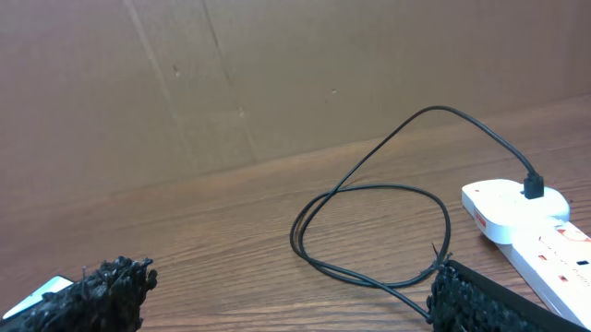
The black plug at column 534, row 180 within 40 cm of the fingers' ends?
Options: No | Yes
Yes
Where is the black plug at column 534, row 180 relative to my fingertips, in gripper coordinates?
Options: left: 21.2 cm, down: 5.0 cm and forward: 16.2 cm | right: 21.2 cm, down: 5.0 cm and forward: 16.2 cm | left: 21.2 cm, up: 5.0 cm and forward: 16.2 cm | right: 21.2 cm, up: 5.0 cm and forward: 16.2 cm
right: 21.2 cm, down: 5.0 cm and forward: 16.2 cm
